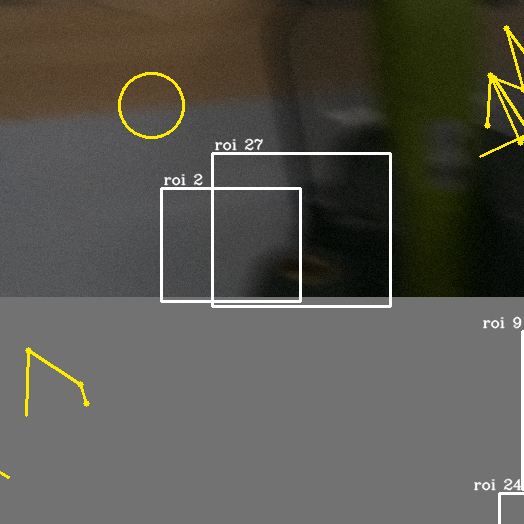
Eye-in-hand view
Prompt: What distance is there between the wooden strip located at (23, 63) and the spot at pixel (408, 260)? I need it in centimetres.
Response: The distance from the wooden strip located at (23, 63) to the spot at pixel (408, 260) is 26.4 cm.

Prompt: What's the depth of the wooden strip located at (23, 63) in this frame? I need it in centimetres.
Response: From where the picture was taken, the wooden strip located at (23, 63) is about 30.9 cm away.

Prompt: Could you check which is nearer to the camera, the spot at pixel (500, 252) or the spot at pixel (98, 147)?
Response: For the spot at pixel (500, 252) versus the spot at pixel (98, 147), closer to the camera is the spot at pixel (500, 252).

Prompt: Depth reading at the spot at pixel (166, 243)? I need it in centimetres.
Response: Measured from the camera, the spot at pixel (166, 243) is 22.7 cm away.

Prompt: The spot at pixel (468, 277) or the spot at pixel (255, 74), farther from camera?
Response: Measured from the camera, the farther of the spot at pixel (468, 277) and the spot at pixel (255, 74) is the spot at pixel (255, 74).

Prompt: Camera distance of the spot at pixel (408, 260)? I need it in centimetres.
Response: The spot at pixel (408, 260) is at a depth of 9.2 cm.

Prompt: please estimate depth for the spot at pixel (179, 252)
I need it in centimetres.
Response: The spot at pixel (179, 252) appears at a camera distance of 22.5 cm.

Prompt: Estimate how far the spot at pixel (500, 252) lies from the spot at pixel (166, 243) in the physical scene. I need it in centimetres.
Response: The Euclidean distance from the spot at pixel (166, 243) to the spot at pixel (500, 252) measures 16.6 cm.

